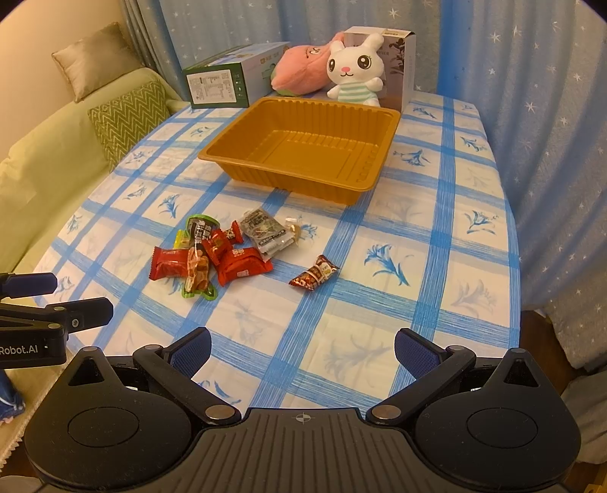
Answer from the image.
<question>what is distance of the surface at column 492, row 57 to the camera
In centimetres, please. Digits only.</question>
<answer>44.9</answer>
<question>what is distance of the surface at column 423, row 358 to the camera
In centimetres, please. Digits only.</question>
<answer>10.1</answer>
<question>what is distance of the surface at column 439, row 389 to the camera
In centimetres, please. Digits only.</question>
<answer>6.4</answer>
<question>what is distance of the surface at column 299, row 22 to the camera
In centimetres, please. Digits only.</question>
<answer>69.3</answer>
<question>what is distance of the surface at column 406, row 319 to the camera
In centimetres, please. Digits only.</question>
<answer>28.1</answer>
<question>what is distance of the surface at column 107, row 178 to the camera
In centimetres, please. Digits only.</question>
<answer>52.7</answer>
